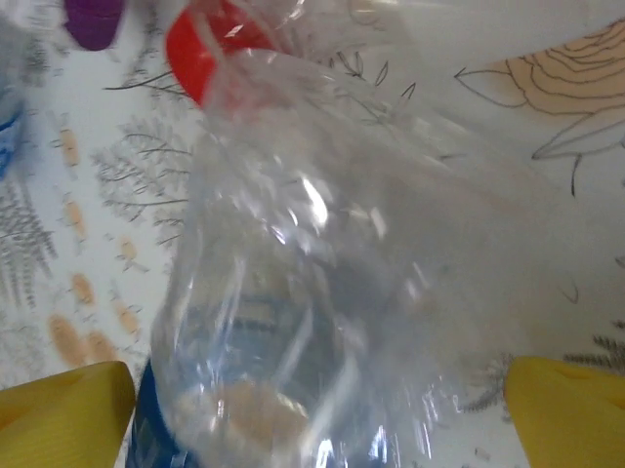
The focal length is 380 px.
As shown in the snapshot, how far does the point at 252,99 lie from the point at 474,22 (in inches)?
2.40

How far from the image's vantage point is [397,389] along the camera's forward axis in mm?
118

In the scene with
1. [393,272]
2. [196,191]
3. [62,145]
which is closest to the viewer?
[393,272]

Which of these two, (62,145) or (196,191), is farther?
(62,145)

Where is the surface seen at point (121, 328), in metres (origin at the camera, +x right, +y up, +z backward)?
(-0.100, -0.049, -0.196)

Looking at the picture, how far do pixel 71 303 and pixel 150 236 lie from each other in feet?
0.33

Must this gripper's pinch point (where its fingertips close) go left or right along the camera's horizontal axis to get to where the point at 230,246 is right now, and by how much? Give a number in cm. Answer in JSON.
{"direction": "left", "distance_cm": 3.0}

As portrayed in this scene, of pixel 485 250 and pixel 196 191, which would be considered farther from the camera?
pixel 196 191

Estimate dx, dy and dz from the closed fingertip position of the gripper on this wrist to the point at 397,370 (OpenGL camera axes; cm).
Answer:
(2.4, -0.6, -2.3)

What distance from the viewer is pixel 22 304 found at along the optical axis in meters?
0.26

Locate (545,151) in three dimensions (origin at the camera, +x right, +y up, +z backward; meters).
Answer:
(0.050, 0.018, -0.081)

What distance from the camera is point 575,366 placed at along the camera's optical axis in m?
0.08

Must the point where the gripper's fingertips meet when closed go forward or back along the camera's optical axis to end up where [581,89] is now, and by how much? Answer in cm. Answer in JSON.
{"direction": "back", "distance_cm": 1.8}

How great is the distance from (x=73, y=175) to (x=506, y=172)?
18.4cm

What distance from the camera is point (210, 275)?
0.446ft

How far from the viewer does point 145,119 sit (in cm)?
14.3

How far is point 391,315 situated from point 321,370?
30mm

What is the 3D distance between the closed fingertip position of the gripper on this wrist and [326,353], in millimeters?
28

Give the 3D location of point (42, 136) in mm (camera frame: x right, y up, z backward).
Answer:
(-133, 48, -184)

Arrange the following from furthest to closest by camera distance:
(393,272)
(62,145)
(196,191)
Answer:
1. (62,145)
2. (196,191)
3. (393,272)

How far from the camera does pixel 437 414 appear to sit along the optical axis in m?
0.11

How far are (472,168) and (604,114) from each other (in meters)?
0.03

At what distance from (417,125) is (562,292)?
0.05 meters

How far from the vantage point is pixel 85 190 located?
0.582ft

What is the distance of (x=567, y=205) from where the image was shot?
82mm

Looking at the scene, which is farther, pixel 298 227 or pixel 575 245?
pixel 298 227

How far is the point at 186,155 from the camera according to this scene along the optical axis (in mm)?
137
